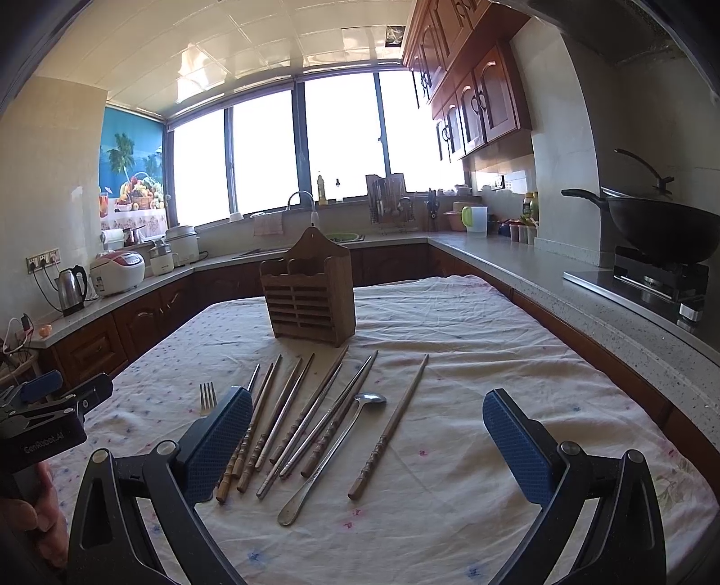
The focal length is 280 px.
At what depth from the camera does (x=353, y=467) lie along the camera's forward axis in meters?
0.20

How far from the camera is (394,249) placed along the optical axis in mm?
1451

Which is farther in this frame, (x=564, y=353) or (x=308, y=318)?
(x=308, y=318)

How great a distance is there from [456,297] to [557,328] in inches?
9.71

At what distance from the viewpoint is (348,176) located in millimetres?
1993

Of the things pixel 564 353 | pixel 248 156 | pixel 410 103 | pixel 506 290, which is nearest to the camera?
pixel 564 353

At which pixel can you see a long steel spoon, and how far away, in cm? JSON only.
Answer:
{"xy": [338, 446], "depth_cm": 22.9}

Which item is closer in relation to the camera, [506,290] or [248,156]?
[506,290]

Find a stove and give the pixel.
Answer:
(660, 276)

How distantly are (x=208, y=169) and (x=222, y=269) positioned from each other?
1225 millimetres

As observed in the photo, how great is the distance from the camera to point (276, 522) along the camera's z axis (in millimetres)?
151

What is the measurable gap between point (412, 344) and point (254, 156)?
2275mm

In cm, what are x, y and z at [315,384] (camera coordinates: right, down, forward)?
(-6.2, 9.4, 33.2)

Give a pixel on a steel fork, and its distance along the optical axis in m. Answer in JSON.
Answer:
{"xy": [207, 396], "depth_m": 0.308}

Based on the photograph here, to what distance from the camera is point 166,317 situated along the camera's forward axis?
3.976 feet

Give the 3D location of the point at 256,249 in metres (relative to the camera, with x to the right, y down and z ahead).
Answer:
(-0.830, -0.453, 1.965)

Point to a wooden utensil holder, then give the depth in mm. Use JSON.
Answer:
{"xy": [311, 293], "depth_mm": 416}

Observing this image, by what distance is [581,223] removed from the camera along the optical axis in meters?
0.60

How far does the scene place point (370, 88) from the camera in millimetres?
1750

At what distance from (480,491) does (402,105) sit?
7.996 feet

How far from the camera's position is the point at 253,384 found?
0.34 m
